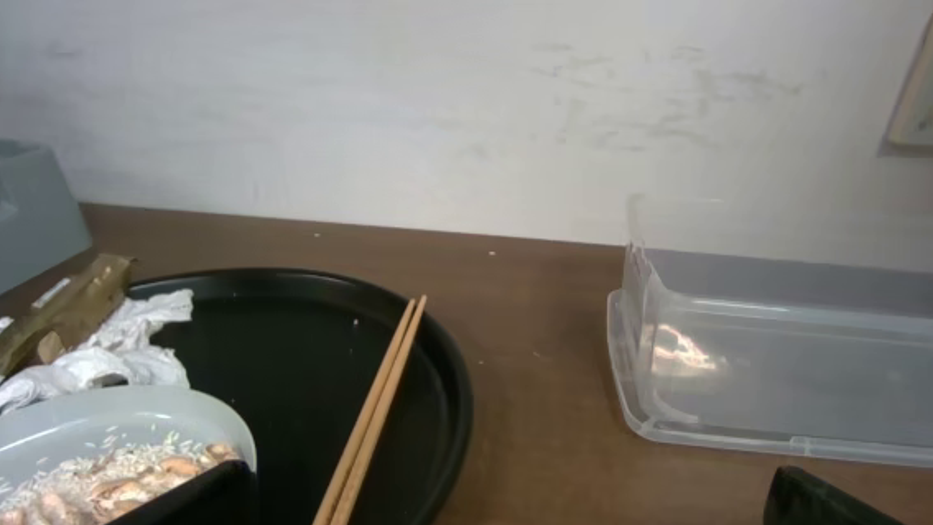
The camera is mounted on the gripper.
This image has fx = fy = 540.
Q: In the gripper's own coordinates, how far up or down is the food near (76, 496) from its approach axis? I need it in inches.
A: down: 5.4 inches
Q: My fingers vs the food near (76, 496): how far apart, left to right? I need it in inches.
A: left: 8.8 inches
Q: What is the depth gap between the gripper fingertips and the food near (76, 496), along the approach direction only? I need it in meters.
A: 0.131 meters
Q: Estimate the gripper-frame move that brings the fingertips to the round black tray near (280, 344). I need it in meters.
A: left: 0.180 meters, down: 0.137 meters, forward: 0.288 meters
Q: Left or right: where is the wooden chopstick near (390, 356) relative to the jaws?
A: left
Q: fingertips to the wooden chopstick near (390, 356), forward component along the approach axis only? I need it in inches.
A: 9.9 inches
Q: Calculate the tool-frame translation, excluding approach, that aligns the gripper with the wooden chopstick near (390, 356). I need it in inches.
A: left: 3.3 inches, down: 4.9 inches
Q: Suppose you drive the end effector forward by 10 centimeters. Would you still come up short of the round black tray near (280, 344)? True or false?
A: true
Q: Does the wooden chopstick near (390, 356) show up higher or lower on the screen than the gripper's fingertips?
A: higher
